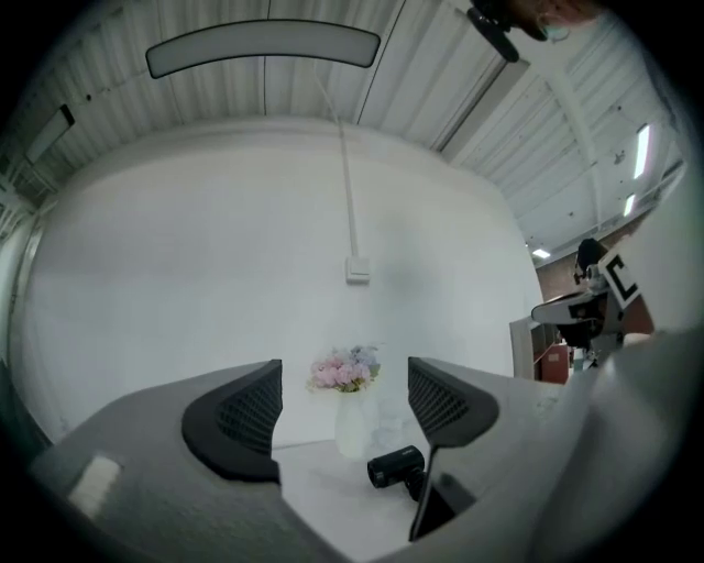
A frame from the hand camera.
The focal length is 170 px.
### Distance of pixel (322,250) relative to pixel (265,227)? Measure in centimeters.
About 24.7cm.

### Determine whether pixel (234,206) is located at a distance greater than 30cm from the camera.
Yes.

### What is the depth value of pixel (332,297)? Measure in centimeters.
About 57.6cm.

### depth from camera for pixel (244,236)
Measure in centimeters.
About 56.3cm.

